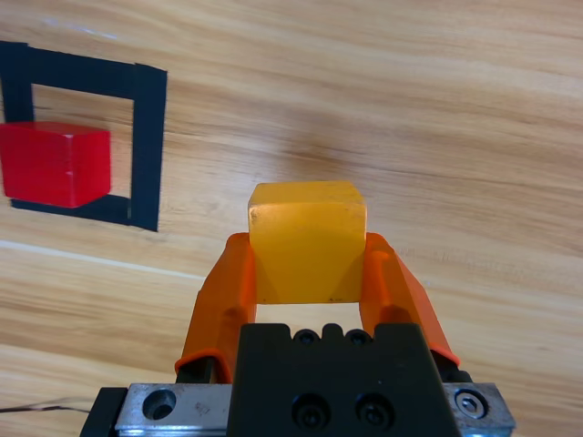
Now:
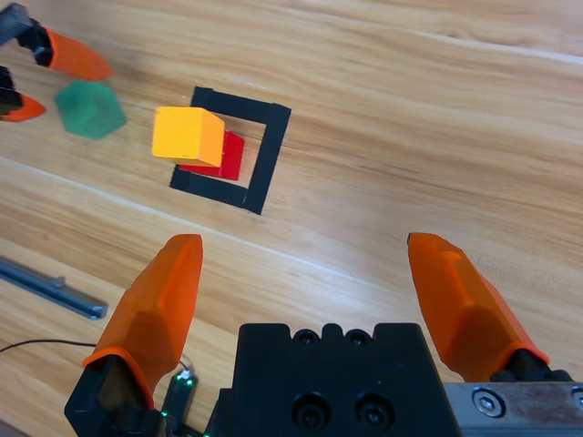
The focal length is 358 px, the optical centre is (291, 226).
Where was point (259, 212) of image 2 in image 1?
[154, 228]
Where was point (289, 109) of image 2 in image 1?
[164, 72]
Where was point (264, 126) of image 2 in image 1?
[131, 102]
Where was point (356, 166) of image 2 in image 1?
[279, 152]
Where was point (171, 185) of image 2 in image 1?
[14, 204]
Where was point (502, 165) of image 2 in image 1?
[475, 133]
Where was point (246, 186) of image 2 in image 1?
[126, 194]
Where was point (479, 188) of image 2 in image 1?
[446, 168]
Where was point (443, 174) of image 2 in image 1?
[399, 153]
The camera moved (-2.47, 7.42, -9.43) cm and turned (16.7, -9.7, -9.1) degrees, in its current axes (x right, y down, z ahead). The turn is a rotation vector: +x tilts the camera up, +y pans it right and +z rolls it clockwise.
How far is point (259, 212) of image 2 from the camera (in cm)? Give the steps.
Same point in image 1: (154, 228)
Lens distortion: small
With the camera's turn undone = (154, 228) rotated by (-16.7, 9.7, 9.1) degrees = (209, 315)
Shift in y = 315 - 212 = 103 px
Pixels from centre = 315 - 226 = 89 px
Depth = (focal length × move down - pixels from centre × move ahead) / shift = (358 × 7.42 - 89 × (-9.43)) / 103 = (2656.36 - (-839.27)) / 103 = 3495.63 / 103 = 33.9 cm
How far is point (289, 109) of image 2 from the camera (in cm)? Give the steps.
Same point in image 1: (164, 72)
Lens distortion: small
With the camera's turn undone = (164, 72) rotated by (-16.7, 9.7, 9.1) degrees = (251, 177)
Shift in y = 177 - 109 = 68 px
Pixels from centre = 177 - 226 = -49 px
Depth = (focal length × move down - pixels from centre × move ahead) / shift = (358 × 7.42 - (-49) × (-9.43)) / 68 = (2656.36 - 462.07) / 68 = 2194.29 / 68 = 32.3 cm
